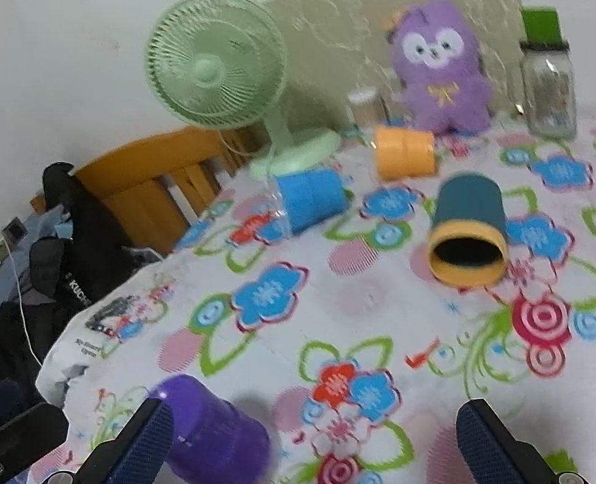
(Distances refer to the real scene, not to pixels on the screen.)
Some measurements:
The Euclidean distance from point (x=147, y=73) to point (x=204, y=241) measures 28.4 cm.
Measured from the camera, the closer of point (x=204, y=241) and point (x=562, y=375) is point (x=562, y=375).
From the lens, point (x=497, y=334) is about 24.1 cm away.
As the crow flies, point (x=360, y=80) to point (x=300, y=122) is 15.3 cm.
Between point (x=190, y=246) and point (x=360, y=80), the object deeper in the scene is point (x=360, y=80).
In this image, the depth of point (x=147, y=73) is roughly 50.8 cm.
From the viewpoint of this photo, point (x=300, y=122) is 72.8 cm away.
